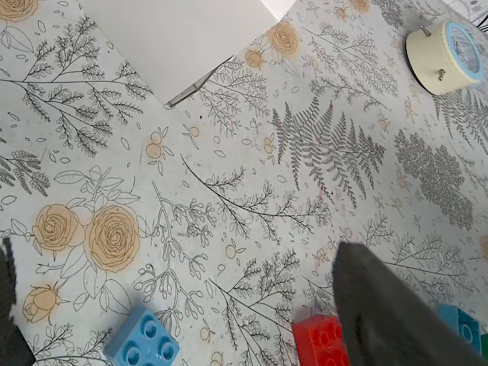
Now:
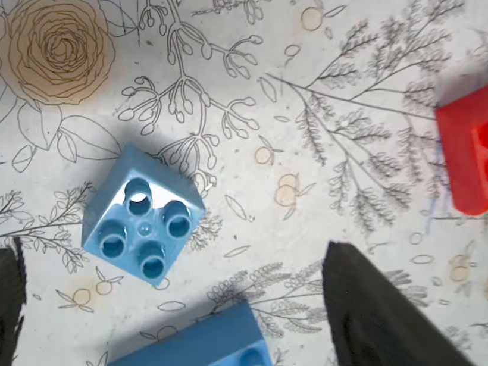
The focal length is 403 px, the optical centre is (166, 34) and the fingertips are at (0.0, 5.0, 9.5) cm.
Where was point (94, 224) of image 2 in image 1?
[121, 344]
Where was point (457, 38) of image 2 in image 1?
[297, 281]
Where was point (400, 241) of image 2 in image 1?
out of view
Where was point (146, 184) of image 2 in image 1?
[153, 320]
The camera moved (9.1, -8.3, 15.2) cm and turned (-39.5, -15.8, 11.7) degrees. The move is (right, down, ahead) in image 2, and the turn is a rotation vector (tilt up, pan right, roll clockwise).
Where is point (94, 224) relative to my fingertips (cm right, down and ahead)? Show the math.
Match in image 1: (121, 344)
Lens distortion: small
Corrected for the turn = (121, 344) rotated by (39.5, 15.8, -11.7) degrees = (260, 15)
Parallax in y = 15 - 224 = -209 px
Pixels from centre = 15 - 34 = -19 px
Depth = (focal length * move down - pixels from centre * move ahead) / parallax = (403 * (-8.3) - (-19) * 15.2) / (-209) = (-3344.9 - (-288.8)) / (-209) = -3056.1 / (-209) = 14.6 cm
Right of the camera ~ -2.6 cm
Down from the camera ~ 6.4 cm
Offset = (right, down, depth) - fingertips = (-2.6, 6.4, 14.6) - (0.0, 5.0, 9.5) = (-2.6, 1.4, 5.1) cm
Between the fingers? no
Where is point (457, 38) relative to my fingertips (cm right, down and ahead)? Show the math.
Match in image 1: (297, 281)
Lens distortion: small, but non-square pixels can throw off triangulation
Depth by eye ~ 17.1 cm
Right of the camera = (x - centre x) * depth / focal length = (457 - 166) * 17.1 / 403 = 12.3 cm
Down from the camera = (y - centre y) * depth / focal length = (38 - 34) * 17.1 / 403 = 0.2 cm
Offset = (right, down, depth) - fingertips = (12.3, 0.2, 17.1) - (0.0, 5.0, 9.5) = (12.3, -4.8, 7.6) cm
Between the fingers? no
